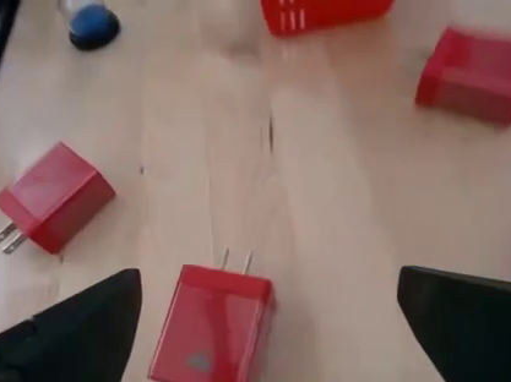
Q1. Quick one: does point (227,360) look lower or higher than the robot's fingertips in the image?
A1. lower

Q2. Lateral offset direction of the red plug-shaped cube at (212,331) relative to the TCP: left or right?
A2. left

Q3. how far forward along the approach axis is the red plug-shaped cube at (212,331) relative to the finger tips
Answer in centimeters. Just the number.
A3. 5.2

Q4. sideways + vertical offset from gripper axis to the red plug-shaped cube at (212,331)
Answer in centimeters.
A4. 2.2 left; 5.3 down

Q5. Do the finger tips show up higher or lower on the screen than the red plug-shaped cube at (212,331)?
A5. higher

